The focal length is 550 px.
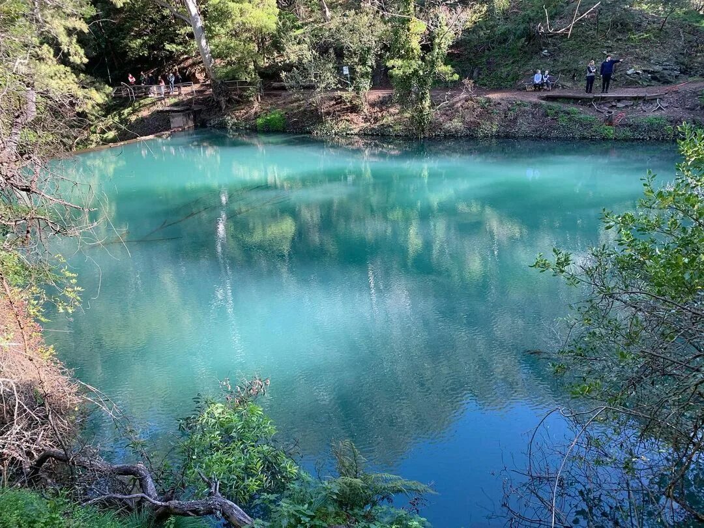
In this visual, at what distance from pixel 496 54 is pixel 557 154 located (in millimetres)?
11025

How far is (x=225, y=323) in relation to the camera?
1082 cm

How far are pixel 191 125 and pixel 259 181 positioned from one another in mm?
15501

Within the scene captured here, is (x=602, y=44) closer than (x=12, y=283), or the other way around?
(x=12, y=283)

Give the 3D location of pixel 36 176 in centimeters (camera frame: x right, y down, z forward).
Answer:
(-296, -82, 515)

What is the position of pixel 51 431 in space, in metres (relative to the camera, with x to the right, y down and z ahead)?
(-3.38, 1.88, 6.17)

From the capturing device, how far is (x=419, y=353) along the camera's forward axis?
31.0 ft

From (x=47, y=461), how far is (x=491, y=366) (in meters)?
6.35

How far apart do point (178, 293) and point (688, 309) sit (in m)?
10.5

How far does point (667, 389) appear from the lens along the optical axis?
4902 mm

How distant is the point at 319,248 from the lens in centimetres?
1462

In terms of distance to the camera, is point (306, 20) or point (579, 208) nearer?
point (579, 208)

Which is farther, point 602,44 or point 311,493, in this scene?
point 602,44

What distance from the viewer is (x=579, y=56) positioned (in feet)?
93.9

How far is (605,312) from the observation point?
5.58 metres

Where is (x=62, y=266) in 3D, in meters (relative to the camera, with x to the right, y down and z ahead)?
(-7.45, 0.08, 14.09)

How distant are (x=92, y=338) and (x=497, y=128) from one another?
2130cm

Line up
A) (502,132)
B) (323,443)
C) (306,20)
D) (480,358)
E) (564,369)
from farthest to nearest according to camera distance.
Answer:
(306,20) → (502,132) → (480,358) → (323,443) → (564,369)

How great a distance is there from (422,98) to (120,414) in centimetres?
2259

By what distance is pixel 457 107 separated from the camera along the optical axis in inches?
1074

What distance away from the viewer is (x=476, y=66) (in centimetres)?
3119

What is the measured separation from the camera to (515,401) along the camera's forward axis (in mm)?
8070

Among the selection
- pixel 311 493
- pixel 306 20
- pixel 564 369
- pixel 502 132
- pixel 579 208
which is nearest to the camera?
pixel 311 493
